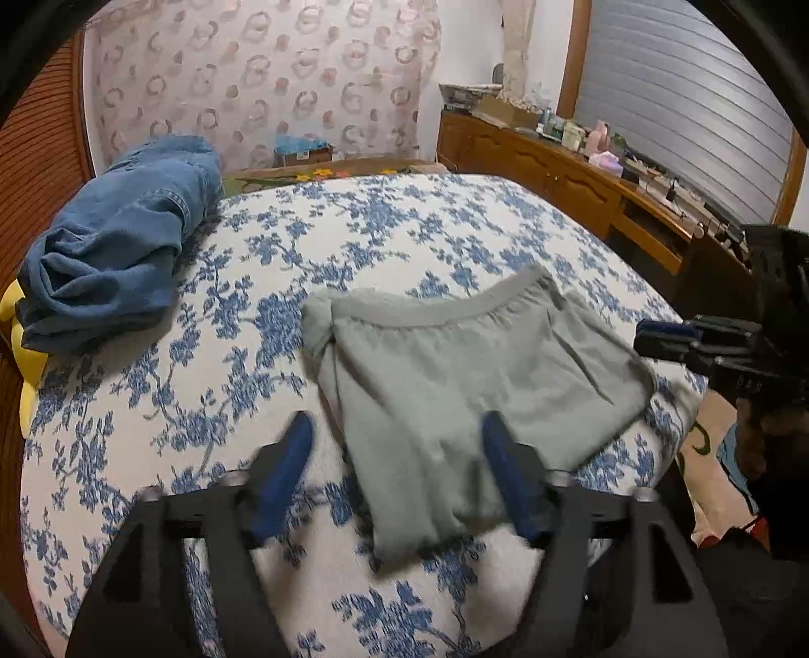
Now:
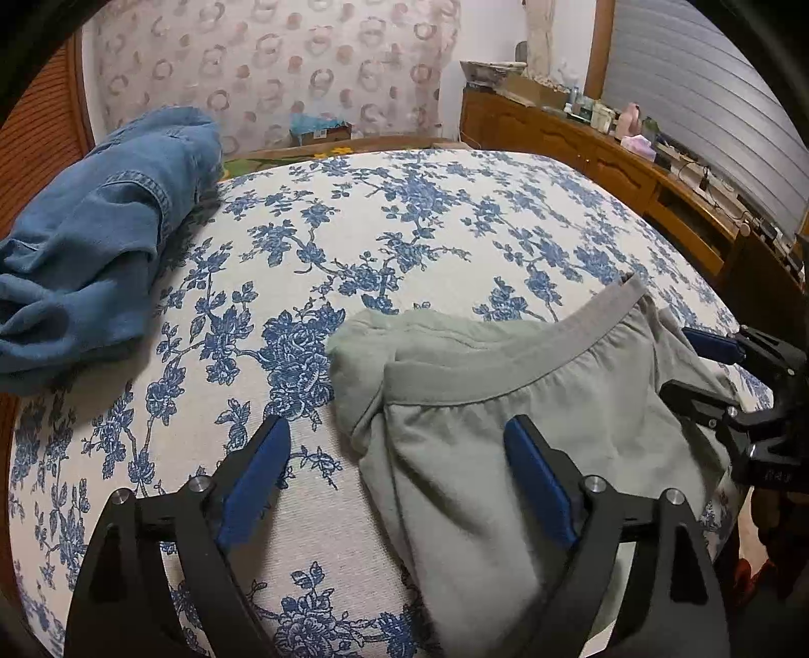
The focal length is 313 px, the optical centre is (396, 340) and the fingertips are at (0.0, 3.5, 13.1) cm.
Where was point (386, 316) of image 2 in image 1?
[341, 295]
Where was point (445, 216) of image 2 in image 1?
[395, 230]
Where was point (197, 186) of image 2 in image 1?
[206, 203]
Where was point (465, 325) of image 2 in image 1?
[395, 298]
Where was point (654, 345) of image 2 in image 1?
[550, 311]
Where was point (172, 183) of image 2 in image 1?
[191, 199]
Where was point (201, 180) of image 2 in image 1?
[209, 199]
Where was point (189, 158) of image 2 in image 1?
[201, 181]
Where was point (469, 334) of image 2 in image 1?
[396, 302]
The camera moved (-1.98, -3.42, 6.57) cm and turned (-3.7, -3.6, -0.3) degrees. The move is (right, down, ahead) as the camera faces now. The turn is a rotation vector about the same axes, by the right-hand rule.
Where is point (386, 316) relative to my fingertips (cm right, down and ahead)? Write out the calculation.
Match in image 1: (341, 295)
Lens distortion: small
With the camera's turn undone = (341, 295) rotated by (3.7, 3.6, 0.3) degrees = (361, 274)
Shift in y = 274 - 316 = -42 px
Pixels from centre = 274 - 340 = -66 px
Depth = (focal length × move down - pixels from centre × move ahead) / shift = (313 × (-3.42) - (-66) × 6.57) / (-42) = (-1070.46 - (-433.62)) / (-42) = -636.84 / (-42) = 15.2 cm
Right of the camera = (x - centre x) × depth / focal length = (386 - 396) × 15.2 / 313 = -0.5 cm
Down from the camera = (y - centre y) × depth / focal length = (316 - 340) × 15.2 / 313 = -1.2 cm
From the fingertips = (right, down, depth) - fingertips = (-0.5, -1.2, 15.2) - (0.0, 3.5, 13.1) = (-0.5, -4.7, 2.1) cm
Between the fingers? no
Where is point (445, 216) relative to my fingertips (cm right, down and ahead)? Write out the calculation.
Match in image 1: (395, 230)
Lens distortion: too large to triangulate
Depth by eye ≈ 22.6 cm
Right of the camera ≈ 3.7 cm
Down from the camera ≈ -9.5 cm
From the fingertips = (right, down, depth) - fingertips = (3.7, -9.5, 22.6) - (0.0, 3.5, 13.1) = (3.7, -13.0, 9.5) cm
Between the fingers? no
